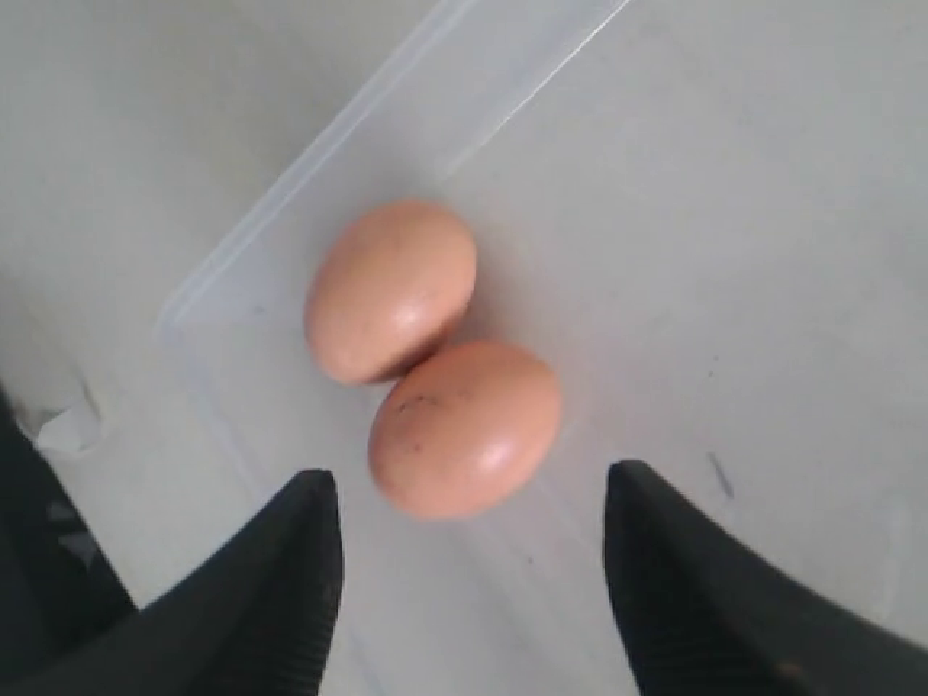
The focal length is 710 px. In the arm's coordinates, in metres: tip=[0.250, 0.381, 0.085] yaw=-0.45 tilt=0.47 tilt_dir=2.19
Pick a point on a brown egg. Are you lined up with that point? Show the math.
Brown egg: at (466, 428)
Where the gripper would land: (598, 396)
Error right in the picture: about -0.021 m
Error up in the picture: about 0.001 m
Picture right, in the arm's axes = (cos(yaw), sin(yaw)) = (cos(-0.45), sin(-0.45)) = (0.900, -0.435)
Picture up, in the arm's axes = (-sin(yaw), cos(yaw)) = (0.435, 0.900)
Move = error right * picture right + error up * picture up = -0.021 * (0.900, -0.435) + 0.001 * (0.435, 0.900) = (-0.018, 0.010) m
New position = tip + move = (0.250, 0.381) + (-0.018, 0.010) = (0.232, 0.391) m
Length of the move = sqrt((-0.018)^2 + 0.010^2) = 0.021 m
Lined up (within 0.02 m)? 0.021 >= 0.02, so no
